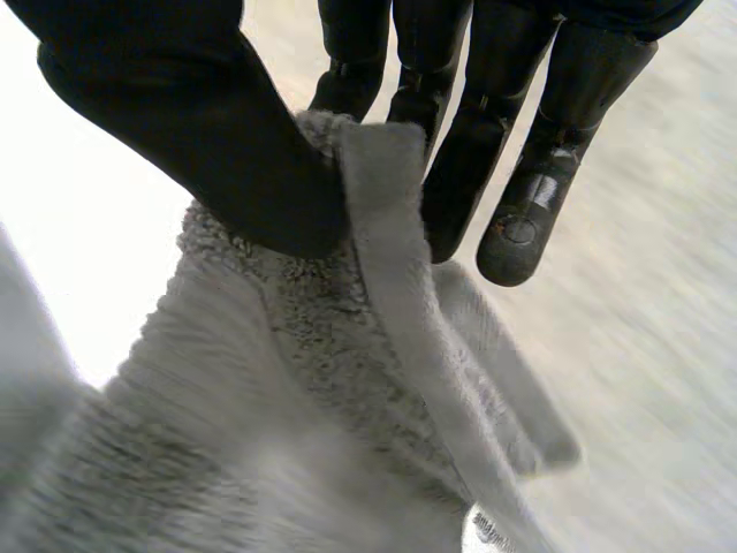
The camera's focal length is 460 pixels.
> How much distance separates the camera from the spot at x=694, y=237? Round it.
In this image, the depth of the spot at x=694, y=237 is roughly 49 cm.
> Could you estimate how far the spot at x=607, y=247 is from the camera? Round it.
From the viewpoint of this photo, the spot at x=607, y=247 is 52 cm away.
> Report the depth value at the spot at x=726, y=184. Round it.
The scene depth at the spot at x=726, y=184 is 48 cm.
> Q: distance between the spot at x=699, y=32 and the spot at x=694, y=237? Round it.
Measured in 3D, the distance from the spot at x=699, y=32 to the spot at x=694, y=237 is 22 cm.
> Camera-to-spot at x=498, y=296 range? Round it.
Along the camera's viewing axis, the spot at x=498, y=296 is 56 cm out.
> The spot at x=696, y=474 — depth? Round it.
The spot at x=696, y=474 has a depth from the camera of 49 cm.
